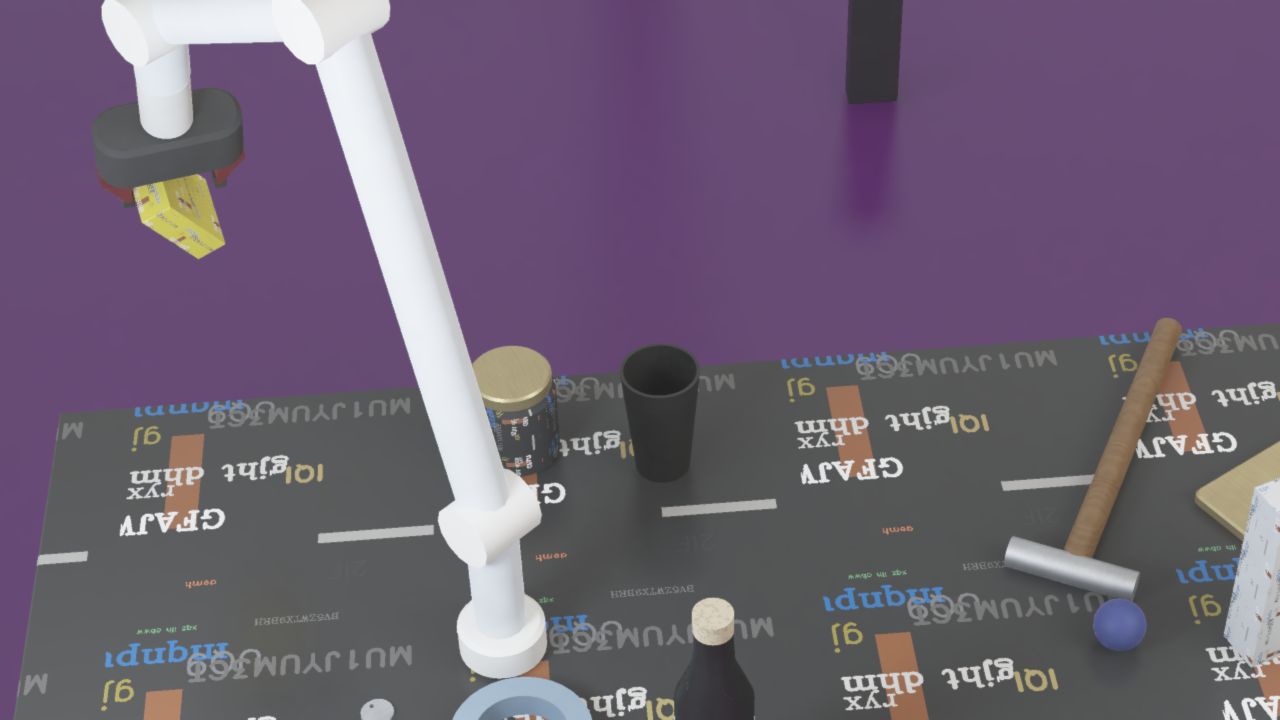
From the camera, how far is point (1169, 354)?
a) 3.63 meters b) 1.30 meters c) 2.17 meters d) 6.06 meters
c

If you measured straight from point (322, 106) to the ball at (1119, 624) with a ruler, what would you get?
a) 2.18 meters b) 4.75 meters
a

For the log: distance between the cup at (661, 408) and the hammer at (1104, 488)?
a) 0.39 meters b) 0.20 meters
a

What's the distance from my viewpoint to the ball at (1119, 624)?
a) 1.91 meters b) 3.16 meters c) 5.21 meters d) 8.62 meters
a

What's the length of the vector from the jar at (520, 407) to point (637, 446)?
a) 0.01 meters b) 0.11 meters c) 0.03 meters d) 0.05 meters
b

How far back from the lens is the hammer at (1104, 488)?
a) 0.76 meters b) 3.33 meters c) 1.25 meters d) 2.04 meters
d

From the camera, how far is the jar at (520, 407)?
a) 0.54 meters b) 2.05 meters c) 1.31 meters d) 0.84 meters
b

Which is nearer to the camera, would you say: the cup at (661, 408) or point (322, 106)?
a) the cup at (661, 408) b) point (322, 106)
a

